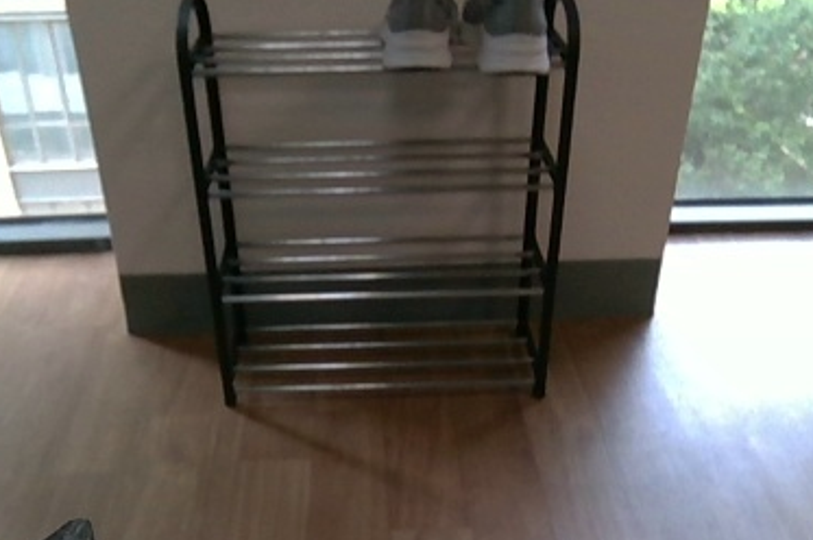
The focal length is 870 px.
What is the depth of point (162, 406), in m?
1.24
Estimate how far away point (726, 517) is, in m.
1.05
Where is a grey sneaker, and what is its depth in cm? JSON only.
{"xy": [506, 7], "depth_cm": 107.6}
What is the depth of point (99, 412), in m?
1.22
